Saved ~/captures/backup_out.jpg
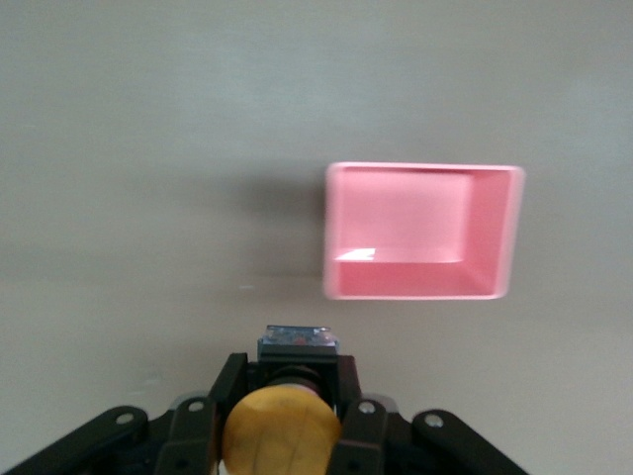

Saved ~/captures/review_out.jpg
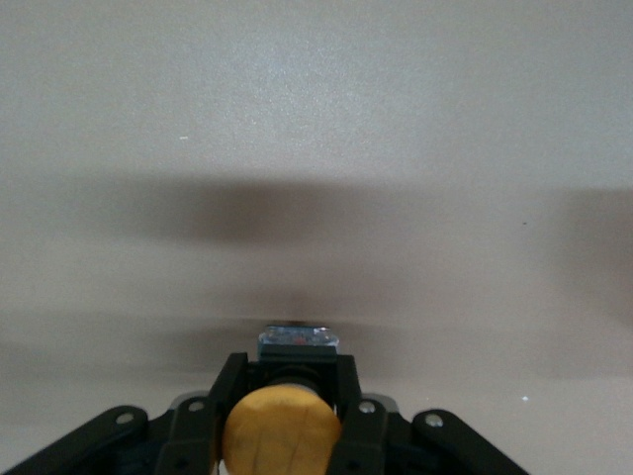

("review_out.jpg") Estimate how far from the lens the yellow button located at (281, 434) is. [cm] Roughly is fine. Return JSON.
{"answer_cm": 12}
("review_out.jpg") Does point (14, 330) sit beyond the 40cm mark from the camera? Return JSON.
{"answer": false}
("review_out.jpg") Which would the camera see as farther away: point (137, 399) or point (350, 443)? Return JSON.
{"answer": "point (137, 399)"}
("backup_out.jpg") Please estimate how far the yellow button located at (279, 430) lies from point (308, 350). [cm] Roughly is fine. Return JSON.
{"answer_cm": 4}
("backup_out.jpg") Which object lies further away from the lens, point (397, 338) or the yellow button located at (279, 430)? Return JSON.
{"answer": "point (397, 338)"}
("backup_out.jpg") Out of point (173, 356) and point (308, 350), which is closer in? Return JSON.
{"answer": "point (308, 350)"}
